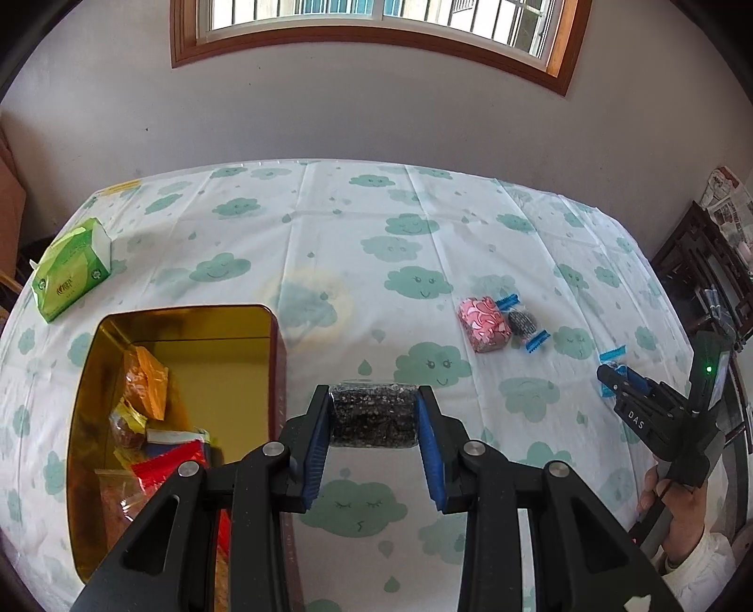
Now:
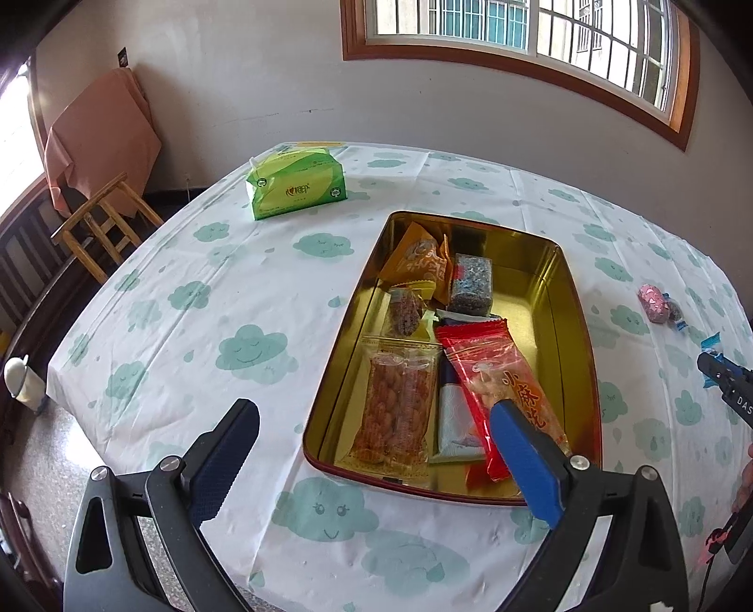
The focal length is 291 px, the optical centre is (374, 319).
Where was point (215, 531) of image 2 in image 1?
out of view
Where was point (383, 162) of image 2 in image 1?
[161, 201]
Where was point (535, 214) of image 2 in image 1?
[310, 228]
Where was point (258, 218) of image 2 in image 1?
[48, 321]
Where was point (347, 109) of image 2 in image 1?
[179, 119]
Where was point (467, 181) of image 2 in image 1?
[238, 202]
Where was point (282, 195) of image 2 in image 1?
[55, 295]
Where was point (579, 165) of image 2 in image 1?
[434, 126]
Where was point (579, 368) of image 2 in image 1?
hidden
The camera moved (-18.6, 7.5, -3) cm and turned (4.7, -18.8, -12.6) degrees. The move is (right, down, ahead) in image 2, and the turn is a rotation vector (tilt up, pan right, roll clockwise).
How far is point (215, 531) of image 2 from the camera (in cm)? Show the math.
Same point in image 1: out of view, so can't triangulate
Estimated depth ~ 13.8 cm
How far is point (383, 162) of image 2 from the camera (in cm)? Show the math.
Same point in image 1: (161, 201)
Lens distortion: too large to triangulate
Estimated depth ~ 48.4 cm
